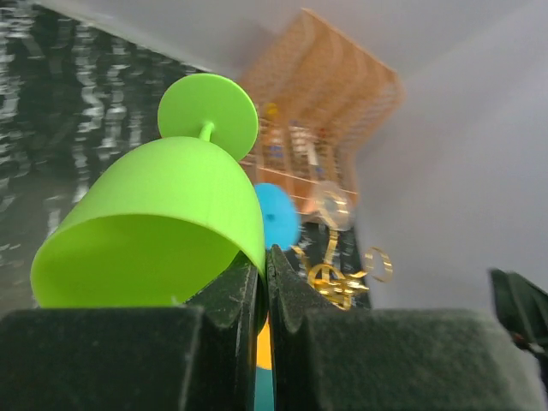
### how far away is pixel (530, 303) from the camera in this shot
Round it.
0.40m.

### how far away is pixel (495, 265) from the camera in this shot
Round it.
0.72m.

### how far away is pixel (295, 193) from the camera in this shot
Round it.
0.79m.

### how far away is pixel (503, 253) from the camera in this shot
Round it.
0.71m.

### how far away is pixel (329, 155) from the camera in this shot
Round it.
0.88m.

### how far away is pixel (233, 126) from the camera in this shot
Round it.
0.25m.

